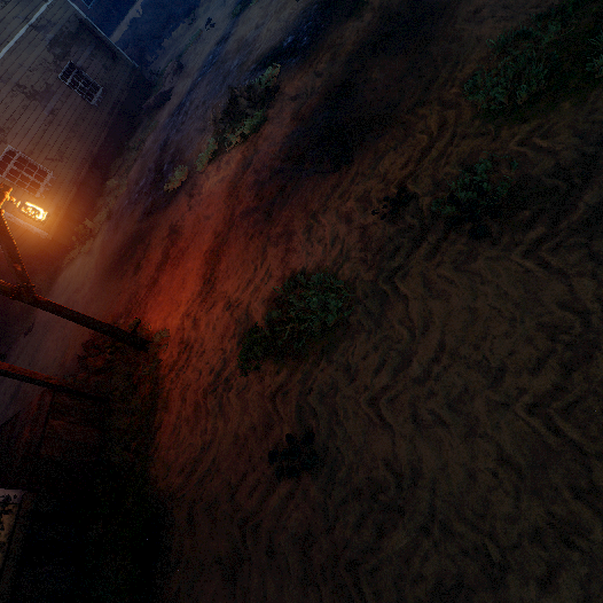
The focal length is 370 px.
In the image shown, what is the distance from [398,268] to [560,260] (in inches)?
61.0

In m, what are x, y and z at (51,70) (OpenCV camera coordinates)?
(-10.72, -9.87, 16.54)

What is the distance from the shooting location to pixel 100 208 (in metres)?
15.6

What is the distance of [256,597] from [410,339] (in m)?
2.88

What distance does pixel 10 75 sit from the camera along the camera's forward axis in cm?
1513

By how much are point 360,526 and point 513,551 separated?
120 cm

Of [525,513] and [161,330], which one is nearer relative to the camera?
[525,513]

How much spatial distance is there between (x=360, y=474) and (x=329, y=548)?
688 mm

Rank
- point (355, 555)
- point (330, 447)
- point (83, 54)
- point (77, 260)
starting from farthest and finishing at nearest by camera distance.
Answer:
1. point (83, 54)
2. point (77, 260)
3. point (330, 447)
4. point (355, 555)

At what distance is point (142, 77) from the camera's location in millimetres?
20856

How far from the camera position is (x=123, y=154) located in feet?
57.0

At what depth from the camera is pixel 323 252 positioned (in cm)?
512

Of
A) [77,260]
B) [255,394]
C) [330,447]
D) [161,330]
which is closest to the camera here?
[330,447]

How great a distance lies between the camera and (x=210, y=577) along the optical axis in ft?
12.5

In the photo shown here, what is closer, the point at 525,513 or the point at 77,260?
the point at 525,513

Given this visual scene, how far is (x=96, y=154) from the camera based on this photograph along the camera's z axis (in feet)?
56.4

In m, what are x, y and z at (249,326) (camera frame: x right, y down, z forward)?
(-0.76, 0.37, 5.43)

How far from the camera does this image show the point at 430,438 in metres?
3.08

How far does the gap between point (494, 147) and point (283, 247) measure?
3.09 m

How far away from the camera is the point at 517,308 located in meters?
3.12

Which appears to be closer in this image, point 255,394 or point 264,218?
point 255,394

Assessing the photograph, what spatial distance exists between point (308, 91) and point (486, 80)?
13.7ft

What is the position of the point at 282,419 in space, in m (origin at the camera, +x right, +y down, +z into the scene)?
(-0.22, 1.37, 4.21)
